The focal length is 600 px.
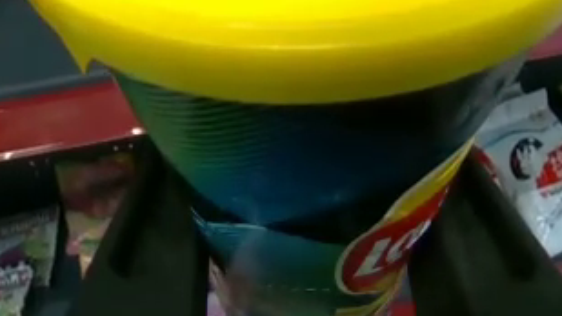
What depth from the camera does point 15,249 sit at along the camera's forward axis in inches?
31.15

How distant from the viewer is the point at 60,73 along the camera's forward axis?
39.1cm

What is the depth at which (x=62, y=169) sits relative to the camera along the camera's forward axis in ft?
2.838

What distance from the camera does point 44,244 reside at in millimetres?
791

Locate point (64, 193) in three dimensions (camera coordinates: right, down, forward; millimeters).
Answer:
(-313, 51, 844)

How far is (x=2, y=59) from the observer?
0.415 m

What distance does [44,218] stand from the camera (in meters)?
0.824

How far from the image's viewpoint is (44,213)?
32.68 inches

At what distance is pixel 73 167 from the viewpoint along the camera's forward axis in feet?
2.847
